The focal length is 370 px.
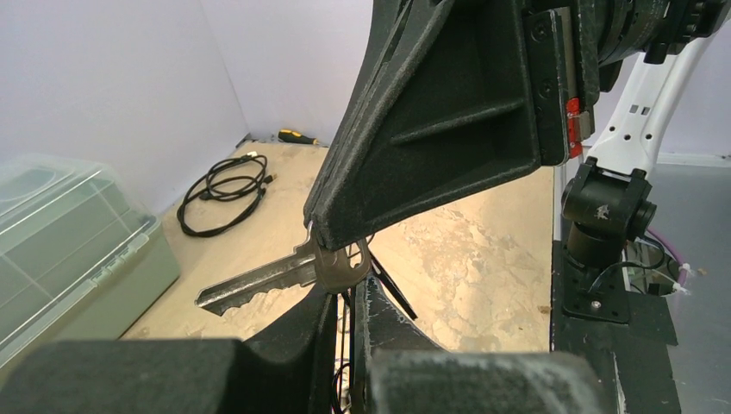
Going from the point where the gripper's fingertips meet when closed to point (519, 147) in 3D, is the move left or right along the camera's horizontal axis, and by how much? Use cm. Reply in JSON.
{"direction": "right", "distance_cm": 5.9}

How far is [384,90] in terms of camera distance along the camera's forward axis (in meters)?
0.108

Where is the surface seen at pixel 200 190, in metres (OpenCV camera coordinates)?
(-0.359, -0.042, 0.775)

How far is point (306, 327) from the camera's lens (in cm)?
8.4

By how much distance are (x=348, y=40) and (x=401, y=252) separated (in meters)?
0.437

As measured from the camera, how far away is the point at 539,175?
0.663m

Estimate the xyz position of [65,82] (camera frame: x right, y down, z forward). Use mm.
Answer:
(-481, -201, 577)

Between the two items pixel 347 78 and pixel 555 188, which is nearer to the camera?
pixel 555 188

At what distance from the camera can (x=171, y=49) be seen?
73.8 centimetres

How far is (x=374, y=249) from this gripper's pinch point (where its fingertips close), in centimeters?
43.0

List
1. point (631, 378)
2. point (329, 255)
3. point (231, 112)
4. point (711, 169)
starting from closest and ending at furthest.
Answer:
point (329, 255), point (631, 378), point (711, 169), point (231, 112)

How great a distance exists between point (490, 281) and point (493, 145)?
404mm

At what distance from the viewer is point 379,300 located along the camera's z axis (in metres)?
0.104

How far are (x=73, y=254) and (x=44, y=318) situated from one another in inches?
2.89

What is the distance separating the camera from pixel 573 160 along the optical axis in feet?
2.235

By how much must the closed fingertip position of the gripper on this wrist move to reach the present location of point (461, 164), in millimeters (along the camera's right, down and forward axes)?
(39, -40, -22)

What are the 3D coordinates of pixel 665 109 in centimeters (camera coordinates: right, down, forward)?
(29.9, -10.2, 37.1)

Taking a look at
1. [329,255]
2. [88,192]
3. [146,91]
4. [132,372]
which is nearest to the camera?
[132,372]

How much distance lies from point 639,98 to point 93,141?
791mm

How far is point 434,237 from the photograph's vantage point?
57.9cm

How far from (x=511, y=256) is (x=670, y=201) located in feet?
0.880

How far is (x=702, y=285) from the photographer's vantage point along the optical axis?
17.42 inches

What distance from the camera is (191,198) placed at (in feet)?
2.487

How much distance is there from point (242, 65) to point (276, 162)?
0.814 feet

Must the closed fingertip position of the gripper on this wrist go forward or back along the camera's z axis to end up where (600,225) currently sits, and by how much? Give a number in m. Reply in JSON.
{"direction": "forward", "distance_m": 0.259}

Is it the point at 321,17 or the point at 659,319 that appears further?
the point at 321,17

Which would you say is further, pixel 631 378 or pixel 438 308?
pixel 438 308
